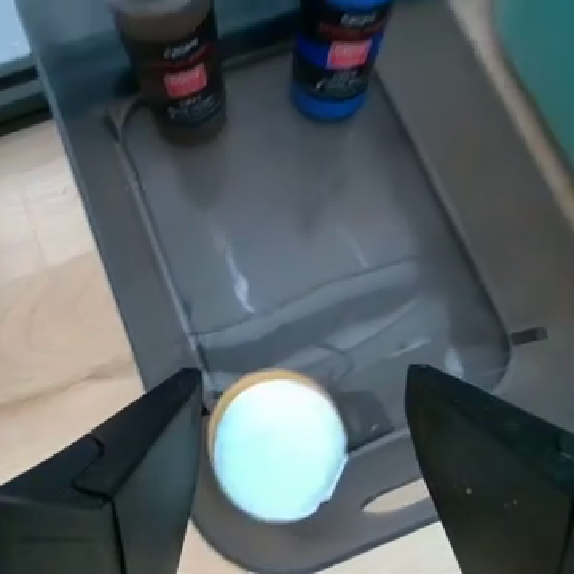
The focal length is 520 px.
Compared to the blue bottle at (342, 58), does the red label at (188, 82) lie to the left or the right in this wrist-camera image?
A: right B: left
B
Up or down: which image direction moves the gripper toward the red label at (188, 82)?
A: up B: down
A
